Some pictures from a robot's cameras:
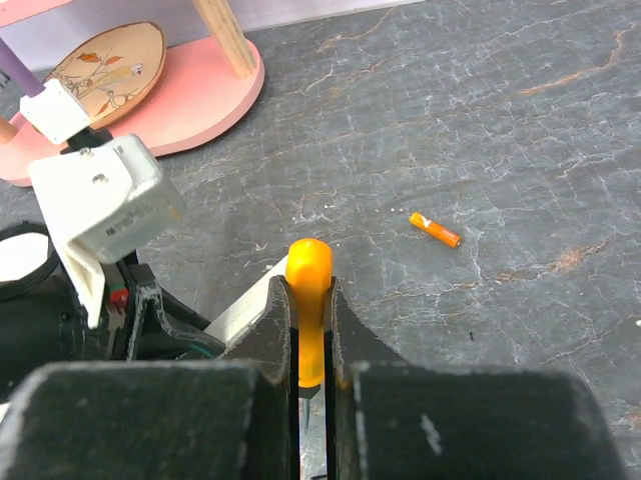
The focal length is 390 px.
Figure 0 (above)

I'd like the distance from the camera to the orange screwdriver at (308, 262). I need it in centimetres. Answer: ~12.6 cm
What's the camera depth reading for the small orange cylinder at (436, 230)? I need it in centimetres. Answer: ~30.6 cm
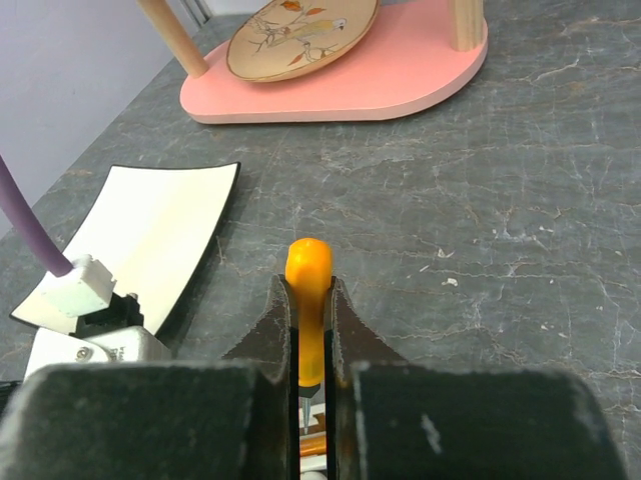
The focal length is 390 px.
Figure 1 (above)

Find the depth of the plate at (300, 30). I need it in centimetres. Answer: ~48.4 cm
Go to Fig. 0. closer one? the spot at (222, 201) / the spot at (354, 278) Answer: the spot at (354, 278)
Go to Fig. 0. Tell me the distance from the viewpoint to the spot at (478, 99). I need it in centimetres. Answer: ~36.4 cm
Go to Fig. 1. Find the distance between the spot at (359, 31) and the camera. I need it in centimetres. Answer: ~41.2 cm
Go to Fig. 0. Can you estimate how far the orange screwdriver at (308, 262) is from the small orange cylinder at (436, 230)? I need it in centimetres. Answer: ~20.4 cm
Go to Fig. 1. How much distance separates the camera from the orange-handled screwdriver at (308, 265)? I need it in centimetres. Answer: ~12.6 cm
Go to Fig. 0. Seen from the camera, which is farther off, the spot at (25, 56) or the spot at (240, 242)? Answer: the spot at (25, 56)
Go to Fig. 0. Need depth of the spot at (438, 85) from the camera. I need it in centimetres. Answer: ~38.7 cm
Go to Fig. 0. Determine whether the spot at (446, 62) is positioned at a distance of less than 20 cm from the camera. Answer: no
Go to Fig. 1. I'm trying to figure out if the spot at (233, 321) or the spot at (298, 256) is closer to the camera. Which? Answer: the spot at (298, 256)
